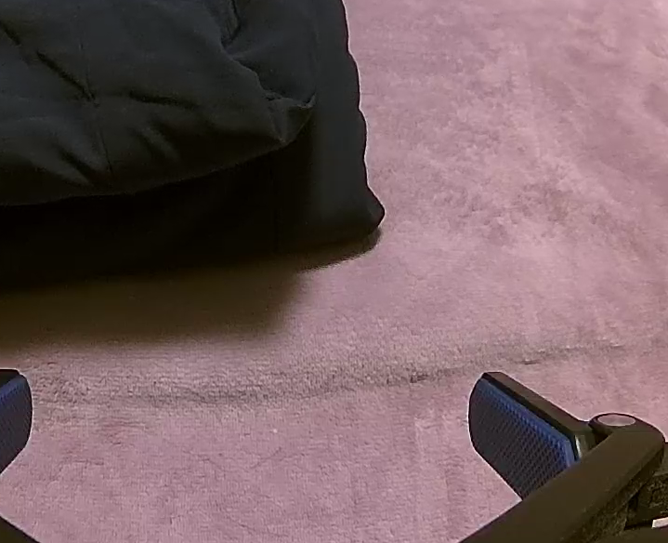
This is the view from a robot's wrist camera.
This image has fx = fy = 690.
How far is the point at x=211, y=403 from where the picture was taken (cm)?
25 cm
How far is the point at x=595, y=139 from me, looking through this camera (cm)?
32 cm
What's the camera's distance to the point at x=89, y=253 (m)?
0.25 m
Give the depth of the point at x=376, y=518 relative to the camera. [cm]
23 cm
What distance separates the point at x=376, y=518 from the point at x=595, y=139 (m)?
0.21 m
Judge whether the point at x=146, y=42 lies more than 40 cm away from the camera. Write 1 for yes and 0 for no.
0
